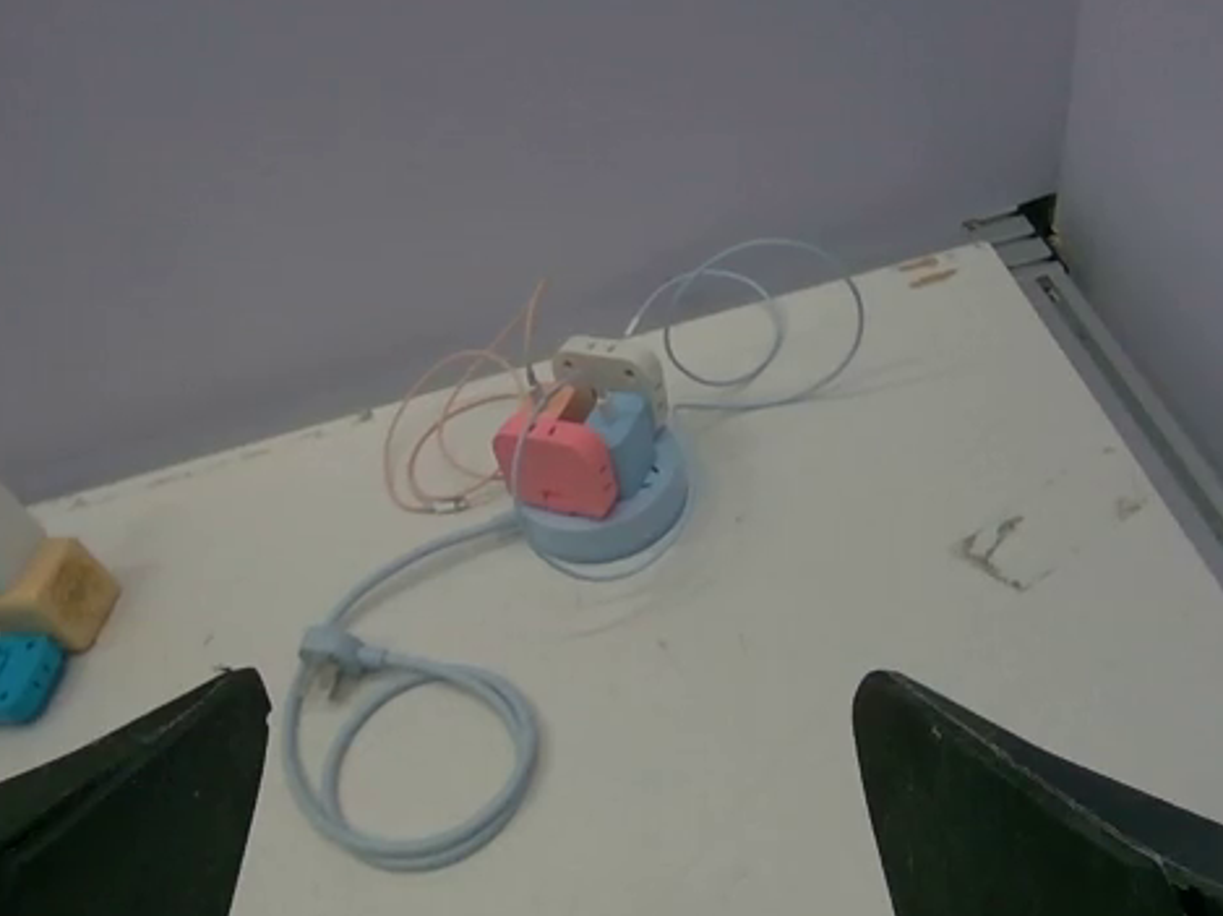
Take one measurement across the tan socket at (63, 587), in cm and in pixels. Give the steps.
True size ~ 6.0 cm
Opposite edges: (22, 629), (92, 559)
Size in the image = sqrt((92 - 22)**2 + (629 - 559)**2) = 99 px
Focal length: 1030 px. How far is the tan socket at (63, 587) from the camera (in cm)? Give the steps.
Depth = focal length * true size / size in the image = 1030 * 6.0 / 99 = 62.4 cm
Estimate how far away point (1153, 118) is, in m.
0.560
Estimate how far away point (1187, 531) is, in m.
0.519
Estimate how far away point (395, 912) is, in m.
0.485
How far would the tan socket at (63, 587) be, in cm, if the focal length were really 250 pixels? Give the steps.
Depth = focal length * true size / size in the image = 250 * 6.0 / 99 = 15.2 cm
